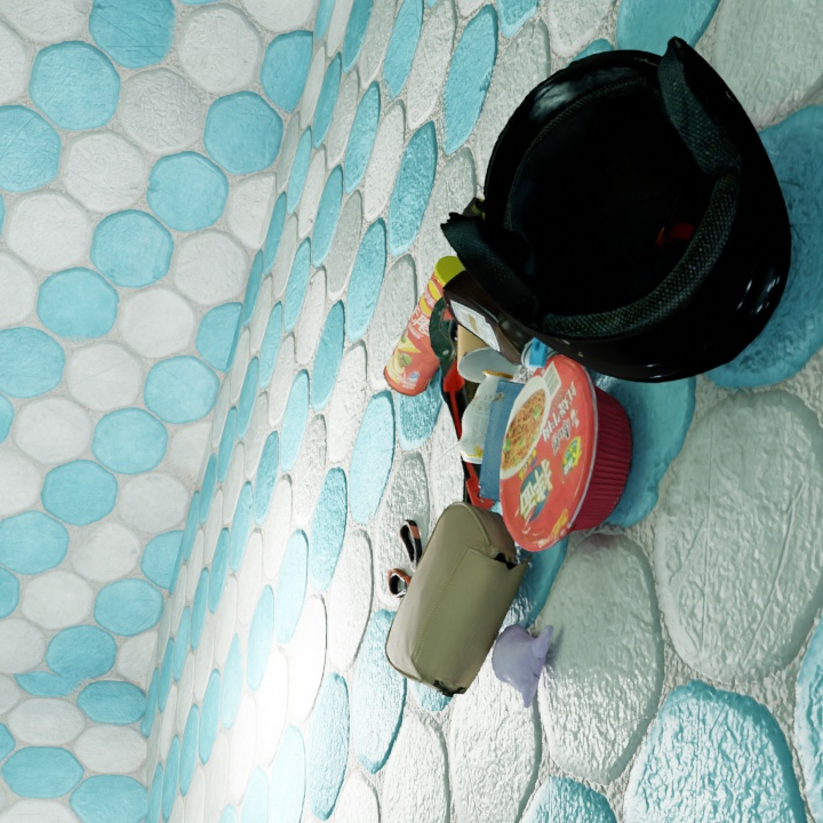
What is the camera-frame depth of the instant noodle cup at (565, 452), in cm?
102.1
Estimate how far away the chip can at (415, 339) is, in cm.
144.2
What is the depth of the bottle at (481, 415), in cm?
121.4
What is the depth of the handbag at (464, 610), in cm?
115.0
